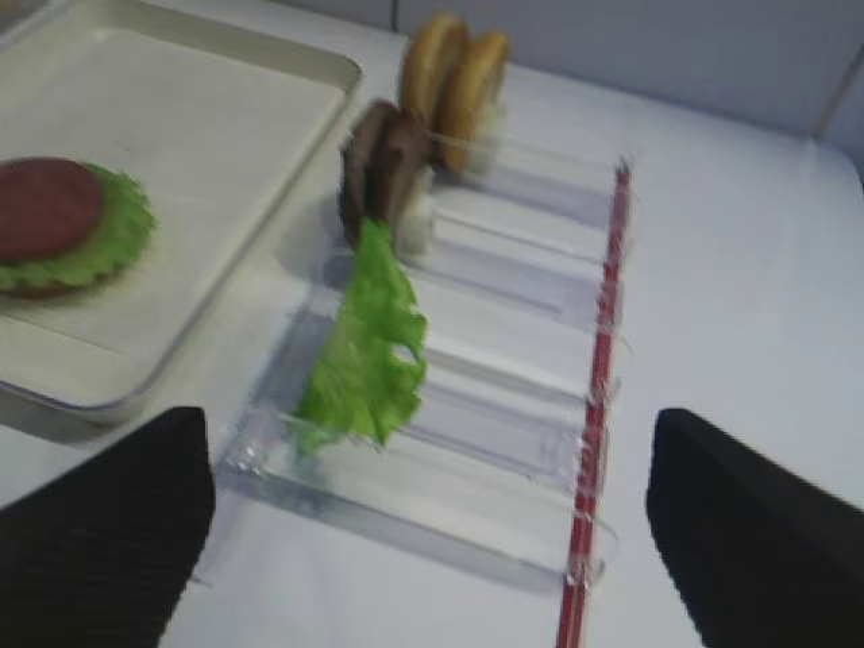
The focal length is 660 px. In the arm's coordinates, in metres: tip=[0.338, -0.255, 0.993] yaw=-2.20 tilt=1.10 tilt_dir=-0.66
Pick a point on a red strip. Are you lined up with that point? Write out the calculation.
Red strip: pixel (571, 624)
Spot straight below the gripper: below the image
Offset right in the image ~ 0.078 m
Offset up in the image ~ 0.036 m
Image right, in the arm's axes = (cos(yaw), sin(yaw)) = (cos(-2.20), sin(-2.20)) = (-0.589, -0.808)
Image up, in the arm's axes = (-sin(yaw), cos(yaw)) = (0.808, -0.589)
Move = offset right * image right + offset up * image up = 0.078 * (-0.589, -0.808) + 0.036 * (0.808, -0.589) = (-0.017, -0.084) m
Goal = tip + move = (0.338, -0.255) + (-0.017, -0.084) = (0.321, -0.339) m
Distance to move = sqrt((-0.017)**2 + (-0.084)**2) = 0.086 m
Lined up (within 0.02 m)? 0.086 >= 0.02, so no
